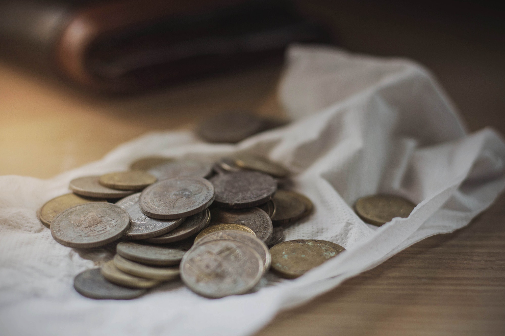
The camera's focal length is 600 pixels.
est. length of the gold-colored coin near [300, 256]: 22 millimetres
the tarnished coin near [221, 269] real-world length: 24 millimetres
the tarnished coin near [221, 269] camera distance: 177 millimetres
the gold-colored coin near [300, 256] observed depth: 188 millimetres
